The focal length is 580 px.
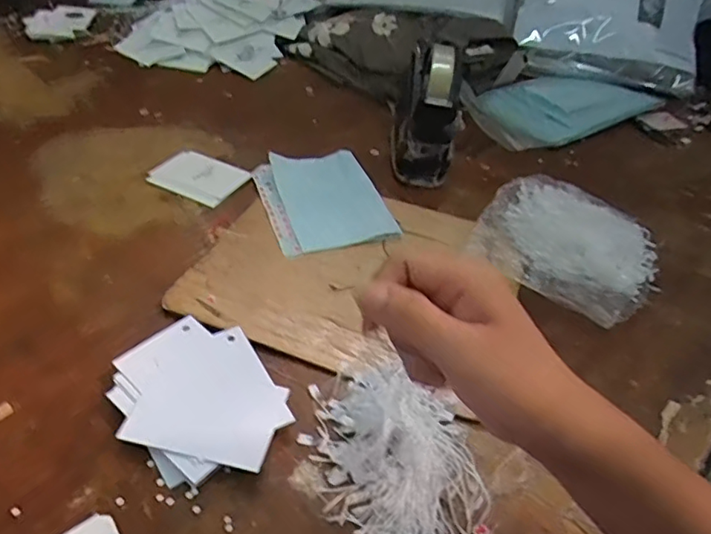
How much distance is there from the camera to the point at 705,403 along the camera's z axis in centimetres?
46.4

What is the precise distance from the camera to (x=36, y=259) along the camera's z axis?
0.531 metres

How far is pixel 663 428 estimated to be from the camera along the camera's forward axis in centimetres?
44.7

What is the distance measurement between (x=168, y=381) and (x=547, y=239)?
0.380m

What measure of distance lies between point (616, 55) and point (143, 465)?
90.8cm

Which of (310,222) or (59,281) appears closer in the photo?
(59,281)

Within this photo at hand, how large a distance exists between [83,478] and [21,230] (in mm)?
287

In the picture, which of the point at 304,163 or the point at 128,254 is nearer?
the point at 128,254

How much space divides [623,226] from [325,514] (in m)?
0.421

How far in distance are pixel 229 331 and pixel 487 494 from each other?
22.7cm

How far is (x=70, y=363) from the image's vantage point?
44.7 centimetres

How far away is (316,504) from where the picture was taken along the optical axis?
1.242 feet

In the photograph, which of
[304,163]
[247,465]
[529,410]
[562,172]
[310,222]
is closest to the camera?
[529,410]

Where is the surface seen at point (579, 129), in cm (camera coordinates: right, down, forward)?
(30.9, -18.9, 79.3)

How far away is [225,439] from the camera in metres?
0.393

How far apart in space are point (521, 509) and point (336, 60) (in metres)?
0.697

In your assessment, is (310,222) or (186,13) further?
(186,13)

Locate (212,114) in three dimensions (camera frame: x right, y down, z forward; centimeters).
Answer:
(-18.9, -20.1, 76.0)

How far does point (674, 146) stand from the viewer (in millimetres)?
810

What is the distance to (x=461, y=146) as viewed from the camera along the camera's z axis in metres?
0.723

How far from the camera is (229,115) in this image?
2.505 feet

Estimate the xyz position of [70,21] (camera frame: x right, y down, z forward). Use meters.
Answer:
(-0.450, -0.387, 0.909)

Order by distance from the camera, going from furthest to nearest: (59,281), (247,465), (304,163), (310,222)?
(304,163) > (310,222) > (59,281) > (247,465)
